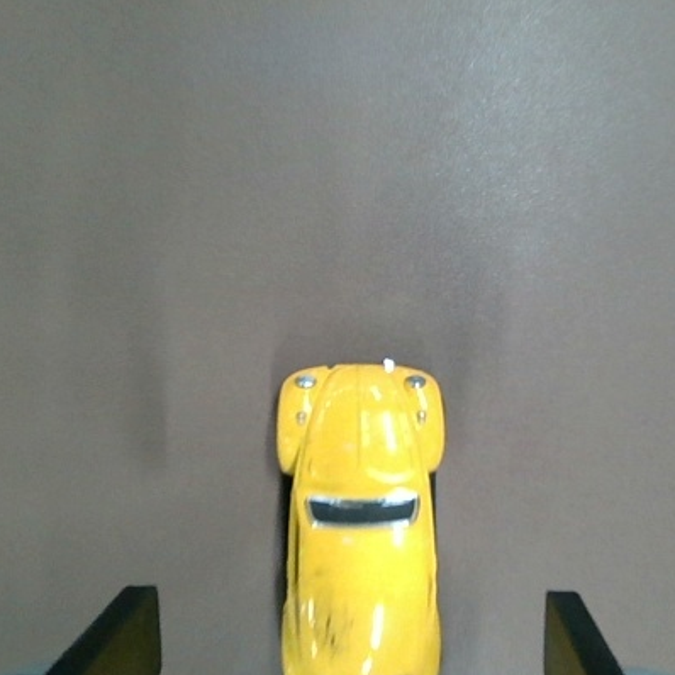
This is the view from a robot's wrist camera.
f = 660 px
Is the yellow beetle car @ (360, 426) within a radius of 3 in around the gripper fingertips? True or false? True
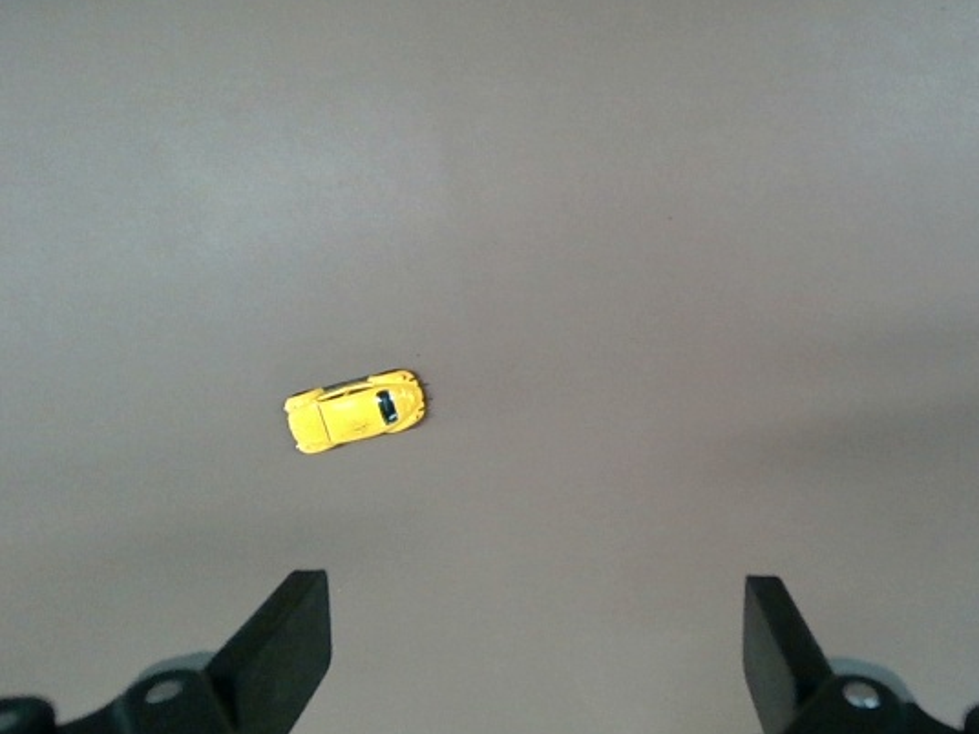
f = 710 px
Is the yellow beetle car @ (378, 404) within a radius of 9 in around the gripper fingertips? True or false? False
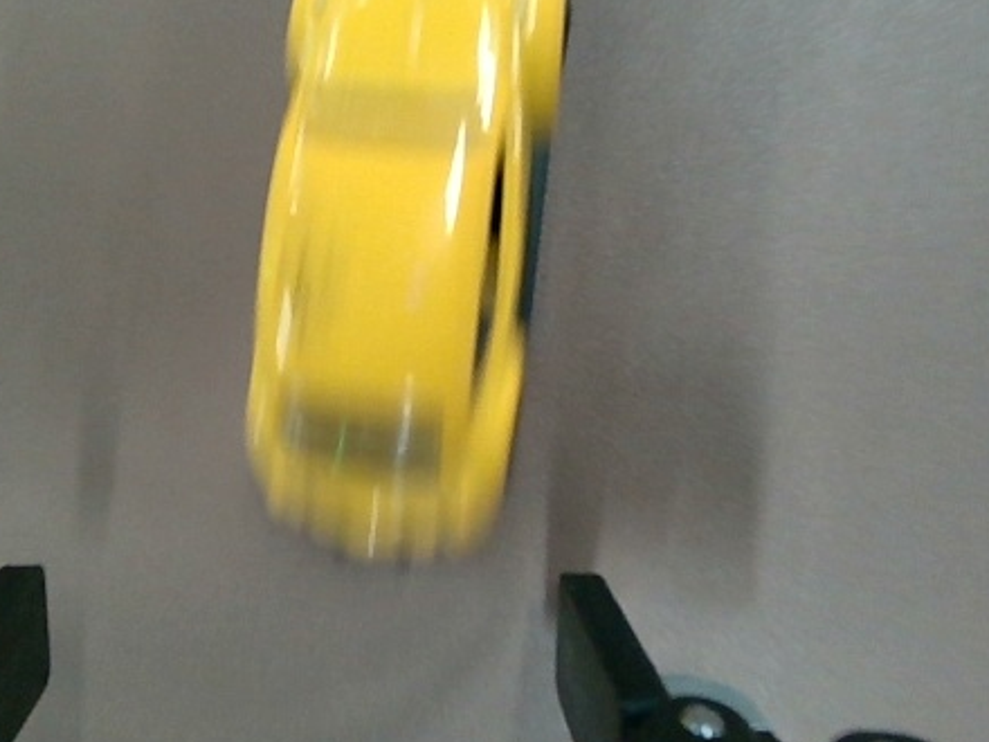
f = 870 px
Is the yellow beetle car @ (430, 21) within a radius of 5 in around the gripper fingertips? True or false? True
